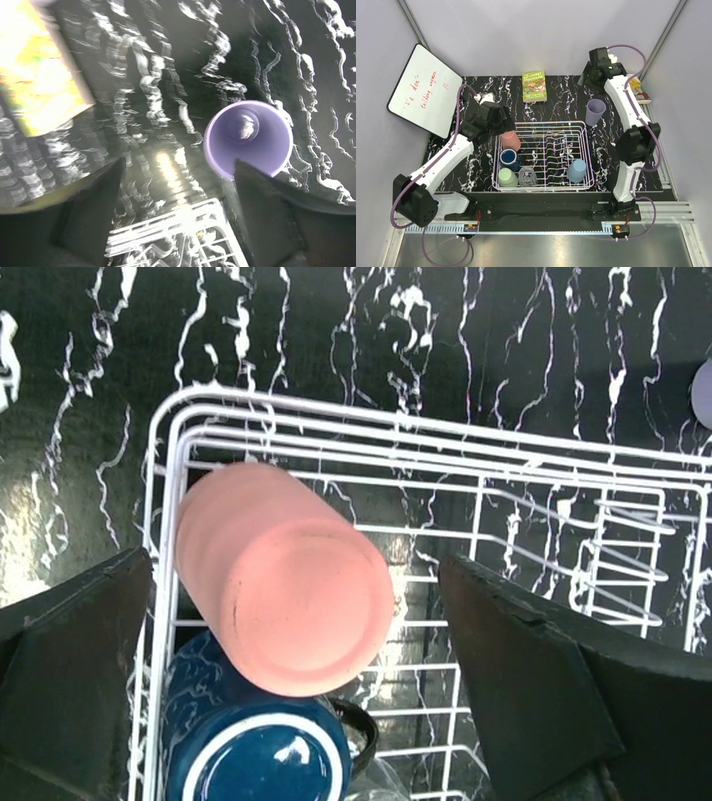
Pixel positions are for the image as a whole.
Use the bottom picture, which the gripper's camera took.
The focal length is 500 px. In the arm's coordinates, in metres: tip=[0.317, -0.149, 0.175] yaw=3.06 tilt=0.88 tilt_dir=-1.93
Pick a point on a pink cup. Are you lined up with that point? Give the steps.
Pink cup: at (282, 577)
Going straight down, the gripper lands at: (288, 557)
Offset right in the image: about -0.002 m
Offset up in the image: about -0.006 m
Image right, in the arm's axes = (cos(yaw), sin(yaw)) = (cos(3.06), sin(3.06)) = (-0.997, 0.082)
Image up, in the arm's axes = (-sin(yaw), cos(yaw)) = (-0.082, -0.997)
Move = offset right * image right + offset up * image up = -0.002 * (-0.997, 0.082) + (-0.006) * (-0.082, -0.997) = (0.002, 0.006) m
Target = tip + move = (0.317, -0.149) + (0.002, 0.006) = (0.319, -0.143) m
Distance to move = sqrt(0.002^2 + 0.006^2) = 0.006 m
Lined up (within 0.02 m)? 0.006 < 0.02, so yes
